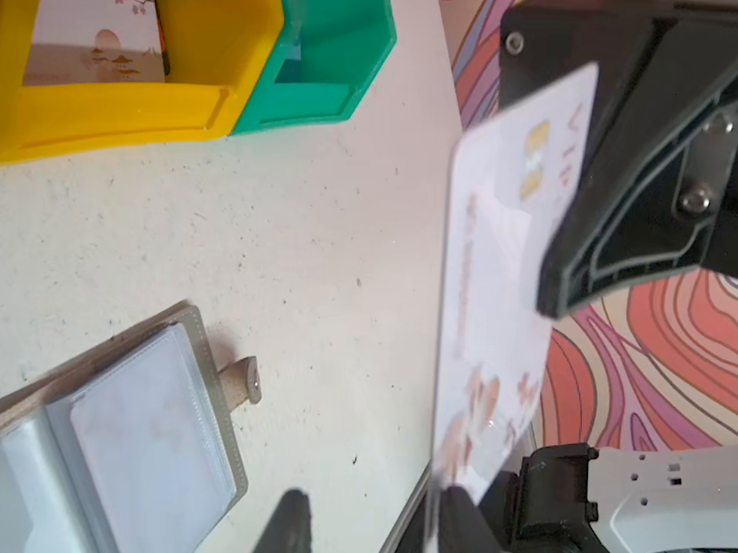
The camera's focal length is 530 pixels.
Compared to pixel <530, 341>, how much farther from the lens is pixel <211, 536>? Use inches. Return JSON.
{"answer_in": 6.8}
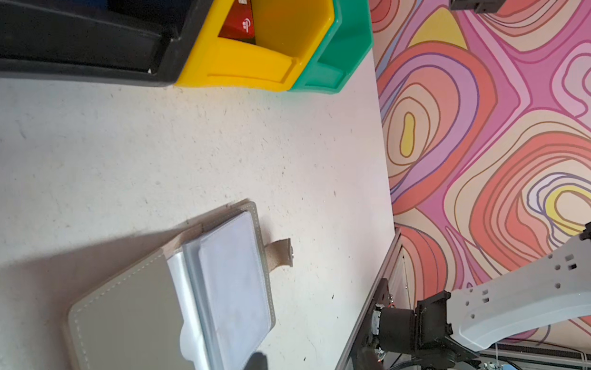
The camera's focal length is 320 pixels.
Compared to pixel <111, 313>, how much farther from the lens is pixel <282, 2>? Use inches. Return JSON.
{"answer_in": 4.1}
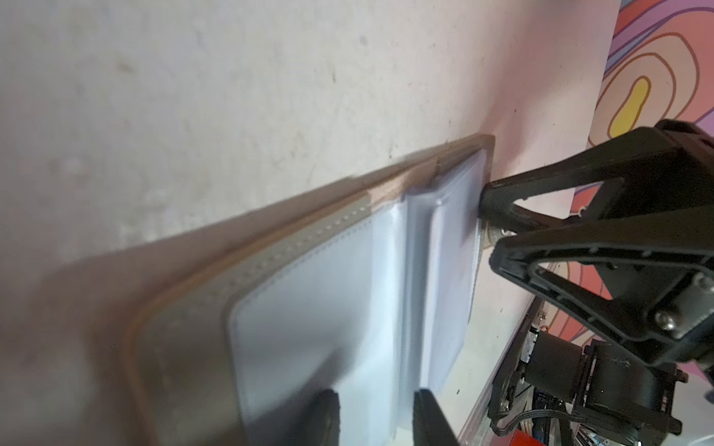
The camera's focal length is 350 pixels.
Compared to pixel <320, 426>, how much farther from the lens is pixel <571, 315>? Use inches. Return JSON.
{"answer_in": 2.4}
